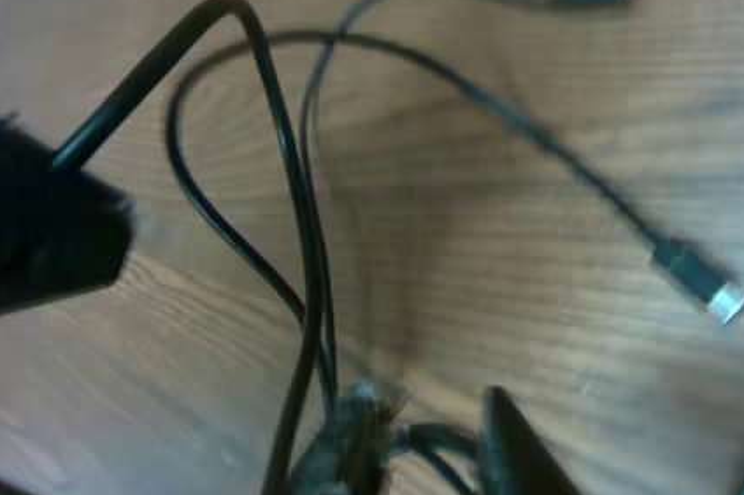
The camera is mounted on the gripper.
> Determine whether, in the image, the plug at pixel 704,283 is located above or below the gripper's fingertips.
Above.
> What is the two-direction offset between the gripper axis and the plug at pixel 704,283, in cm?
8.1 centimetres to the right, then 2.4 centimetres down.
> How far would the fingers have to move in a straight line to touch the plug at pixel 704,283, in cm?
11.5 centimetres.
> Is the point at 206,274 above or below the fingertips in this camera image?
Above.
